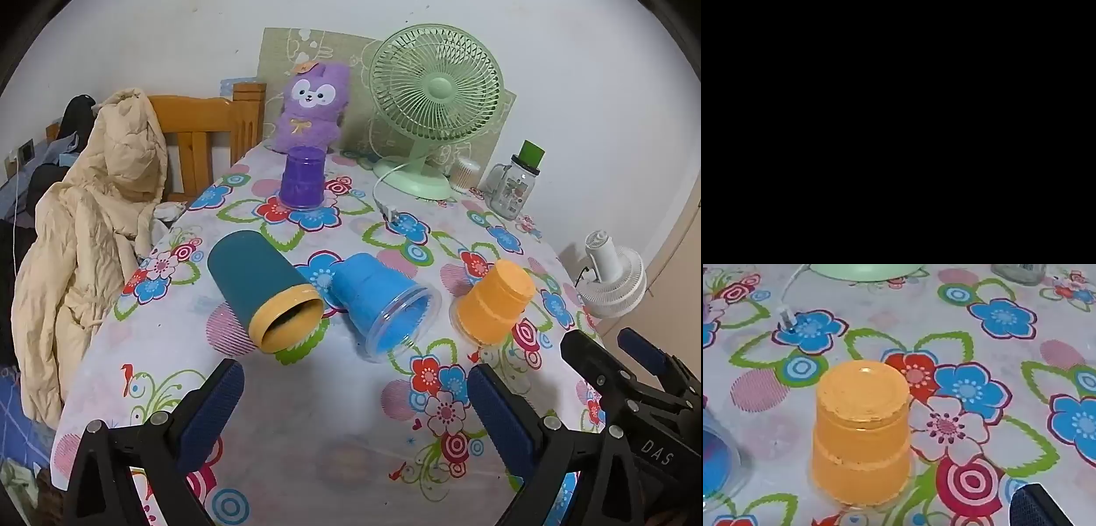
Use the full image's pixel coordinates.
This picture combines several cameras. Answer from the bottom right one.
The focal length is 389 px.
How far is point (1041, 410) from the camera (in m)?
0.305
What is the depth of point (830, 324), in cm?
41.1
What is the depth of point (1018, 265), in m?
0.468
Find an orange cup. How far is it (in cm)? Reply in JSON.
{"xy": [859, 442], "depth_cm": 20.9}
